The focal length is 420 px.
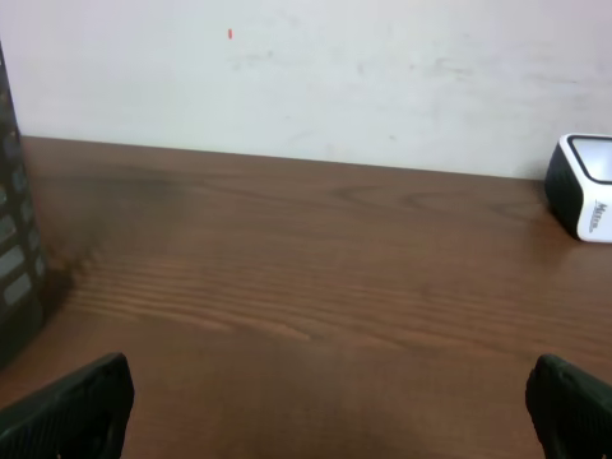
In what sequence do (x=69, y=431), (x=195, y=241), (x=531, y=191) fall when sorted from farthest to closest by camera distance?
(x=531, y=191), (x=195, y=241), (x=69, y=431)

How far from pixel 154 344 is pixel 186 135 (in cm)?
37.3

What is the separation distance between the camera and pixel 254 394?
0.28 metres

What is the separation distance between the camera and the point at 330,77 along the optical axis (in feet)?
1.77

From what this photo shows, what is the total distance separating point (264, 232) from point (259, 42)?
0.26 m

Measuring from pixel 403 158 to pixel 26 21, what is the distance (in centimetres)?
53.3

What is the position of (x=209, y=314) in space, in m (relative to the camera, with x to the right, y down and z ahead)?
(-0.078, 0.069, 0.343)

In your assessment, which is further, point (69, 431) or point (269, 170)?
point (269, 170)

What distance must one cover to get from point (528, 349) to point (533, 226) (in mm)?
205

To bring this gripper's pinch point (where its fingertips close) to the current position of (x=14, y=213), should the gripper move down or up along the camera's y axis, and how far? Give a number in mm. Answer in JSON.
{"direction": "up", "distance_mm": 44}

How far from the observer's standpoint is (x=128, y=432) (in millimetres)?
256

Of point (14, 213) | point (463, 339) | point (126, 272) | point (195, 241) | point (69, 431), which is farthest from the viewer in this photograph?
point (195, 241)

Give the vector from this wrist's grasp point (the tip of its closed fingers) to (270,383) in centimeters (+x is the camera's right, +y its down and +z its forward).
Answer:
(-2.9, 7.2, 19.2)

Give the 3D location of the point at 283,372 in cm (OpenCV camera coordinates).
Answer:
(-1.5, 10.2, 29.4)

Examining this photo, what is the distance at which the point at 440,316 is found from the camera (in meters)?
0.34

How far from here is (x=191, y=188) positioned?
52.7 centimetres

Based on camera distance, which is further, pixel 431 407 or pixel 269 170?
pixel 269 170

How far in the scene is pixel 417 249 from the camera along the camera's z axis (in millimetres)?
425

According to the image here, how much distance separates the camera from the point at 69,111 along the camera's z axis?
0.61m

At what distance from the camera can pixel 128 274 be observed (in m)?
0.38

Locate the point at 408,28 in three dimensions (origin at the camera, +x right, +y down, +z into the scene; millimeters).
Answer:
(126, -246, 498)

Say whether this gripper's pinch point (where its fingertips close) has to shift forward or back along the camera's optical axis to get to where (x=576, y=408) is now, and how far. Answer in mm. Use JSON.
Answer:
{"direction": "back", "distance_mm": 21}

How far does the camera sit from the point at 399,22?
496 mm

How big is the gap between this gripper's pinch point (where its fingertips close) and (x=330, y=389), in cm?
20.3

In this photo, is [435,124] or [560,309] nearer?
[560,309]

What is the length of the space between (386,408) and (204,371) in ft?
0.42

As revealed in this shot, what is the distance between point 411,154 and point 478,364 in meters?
0.35
